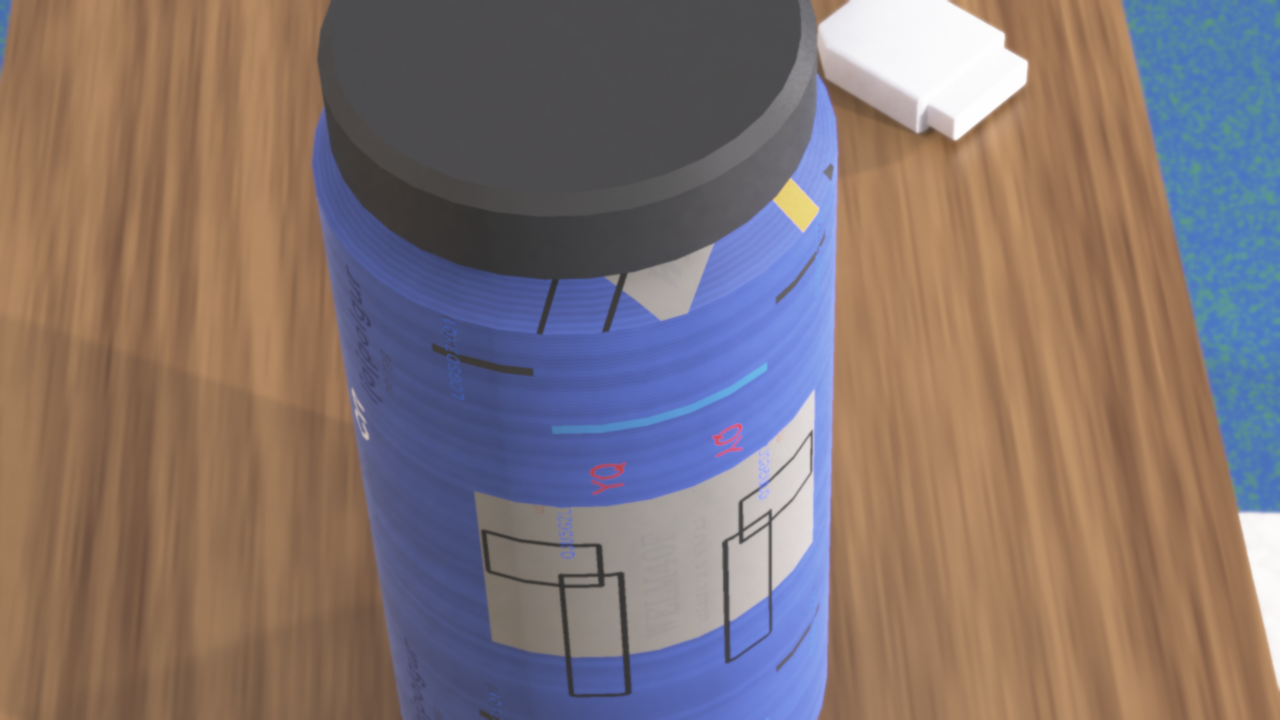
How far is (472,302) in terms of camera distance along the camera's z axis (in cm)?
36.9

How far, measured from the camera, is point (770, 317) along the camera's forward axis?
381 mm

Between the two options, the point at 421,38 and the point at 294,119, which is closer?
the point at 421,38

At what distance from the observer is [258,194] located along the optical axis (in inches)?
22.04

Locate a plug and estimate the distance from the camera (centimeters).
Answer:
[919, 62], 56.4 centimeters

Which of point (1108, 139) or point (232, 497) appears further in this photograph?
point (1108, 139)

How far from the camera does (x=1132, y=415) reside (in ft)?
1.694

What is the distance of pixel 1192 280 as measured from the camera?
192.6 centimetres

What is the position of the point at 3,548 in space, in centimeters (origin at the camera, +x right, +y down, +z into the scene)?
(-10.8, 3.2, 50.5)

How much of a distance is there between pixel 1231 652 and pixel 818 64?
15.5 cm

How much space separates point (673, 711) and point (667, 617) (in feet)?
0.074

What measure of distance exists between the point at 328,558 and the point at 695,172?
164mm

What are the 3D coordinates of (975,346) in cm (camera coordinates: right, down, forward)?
(5.9, -0.2, 52.8)

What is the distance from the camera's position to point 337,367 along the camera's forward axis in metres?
0.530

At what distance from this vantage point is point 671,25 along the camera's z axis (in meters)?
0.375

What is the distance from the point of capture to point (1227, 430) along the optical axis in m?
1.841

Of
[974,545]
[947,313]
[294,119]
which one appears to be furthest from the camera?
[294,119]

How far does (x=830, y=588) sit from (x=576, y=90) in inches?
5.90
